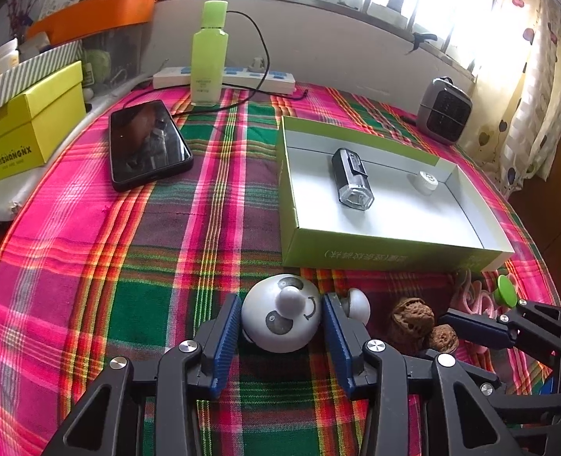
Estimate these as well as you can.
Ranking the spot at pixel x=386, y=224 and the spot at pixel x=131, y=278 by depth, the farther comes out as the spot at pixel x=386, y=224.
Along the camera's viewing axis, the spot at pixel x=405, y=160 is 25.0 centimeters out.
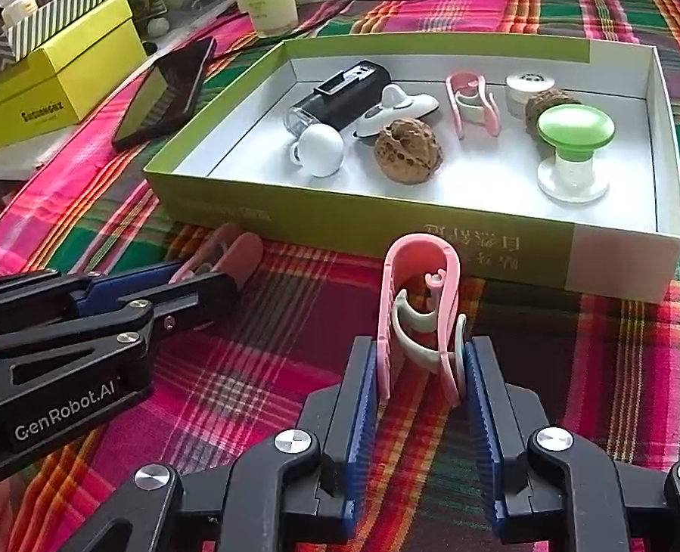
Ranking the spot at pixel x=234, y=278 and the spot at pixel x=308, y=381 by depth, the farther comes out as the spot at pixel x=234, y=278.
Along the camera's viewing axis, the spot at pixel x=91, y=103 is 44.1 centimeters out.
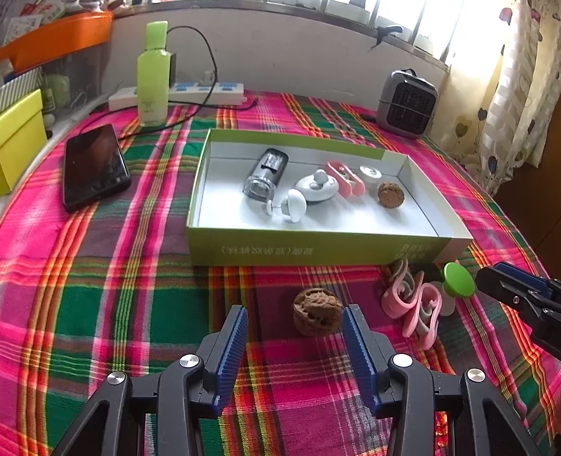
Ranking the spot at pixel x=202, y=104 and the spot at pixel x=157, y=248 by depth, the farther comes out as the spot at pixel x=202, y=104.
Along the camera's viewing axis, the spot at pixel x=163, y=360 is 11.8 centimeters out.
